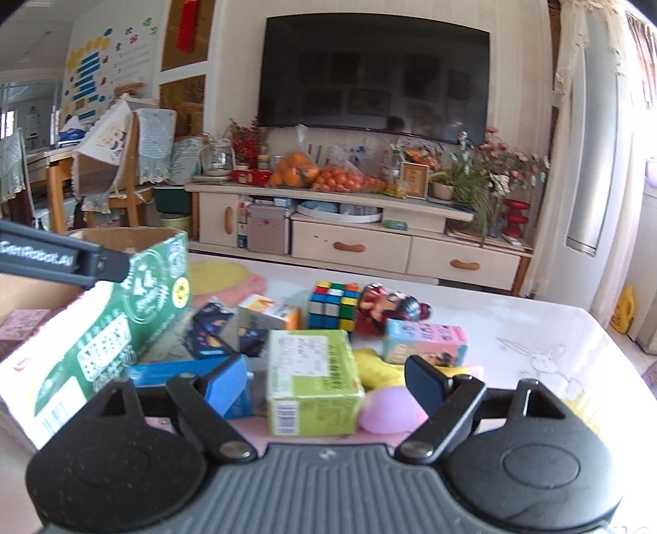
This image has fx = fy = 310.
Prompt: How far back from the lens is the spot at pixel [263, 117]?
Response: 138.9 cm

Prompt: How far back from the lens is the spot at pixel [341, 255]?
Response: 134.6 cm

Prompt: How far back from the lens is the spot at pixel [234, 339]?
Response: 32.1 cm

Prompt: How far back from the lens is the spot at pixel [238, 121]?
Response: 146.6 cm

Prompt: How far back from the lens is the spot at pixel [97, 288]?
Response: 19.8 cm

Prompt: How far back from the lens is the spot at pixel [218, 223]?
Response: 142.7 cm

